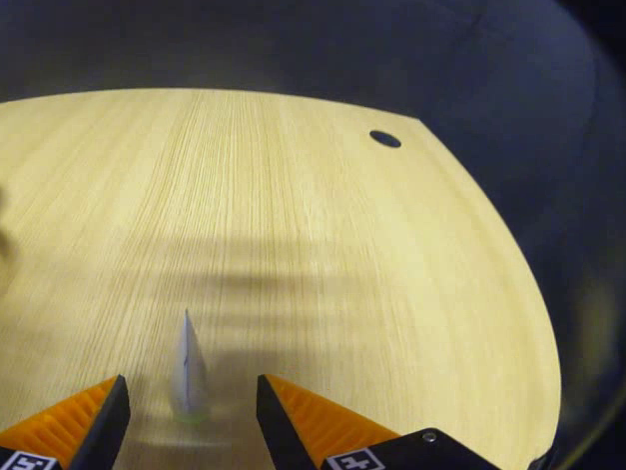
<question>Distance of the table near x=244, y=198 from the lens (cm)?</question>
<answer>31.3 centimetres</answer>
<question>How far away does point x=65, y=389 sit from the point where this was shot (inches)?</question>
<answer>5.5 inches</answer>
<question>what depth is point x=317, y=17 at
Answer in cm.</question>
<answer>41.3 centimetres</answer>
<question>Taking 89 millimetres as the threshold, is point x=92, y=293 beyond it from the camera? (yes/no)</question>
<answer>Yes</answer>
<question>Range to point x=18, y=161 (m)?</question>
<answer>0.271 metres</answer>
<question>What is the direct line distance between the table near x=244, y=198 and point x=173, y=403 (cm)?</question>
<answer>22.2 centimetres</answer>
